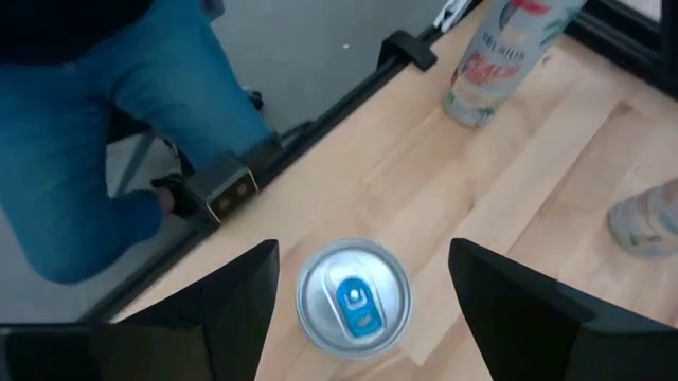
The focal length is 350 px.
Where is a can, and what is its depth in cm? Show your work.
Location: (354, 292)
Endpoints: (354, 239), (354, 358)
Size in the image = 358 − 239 = 119 px
True size ≈ 5.0 cm
Depth = focal length × true size / size in the image = 350 × 5.0 / 119 = 14.7 cm
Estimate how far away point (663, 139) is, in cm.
36.2
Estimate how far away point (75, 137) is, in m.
0.542
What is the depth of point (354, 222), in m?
0.305
